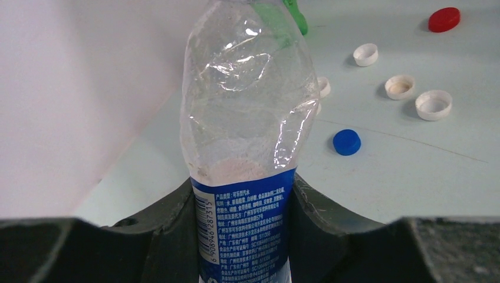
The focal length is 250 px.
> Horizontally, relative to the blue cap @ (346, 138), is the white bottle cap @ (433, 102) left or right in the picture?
right
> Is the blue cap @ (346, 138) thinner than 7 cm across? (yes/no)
yes
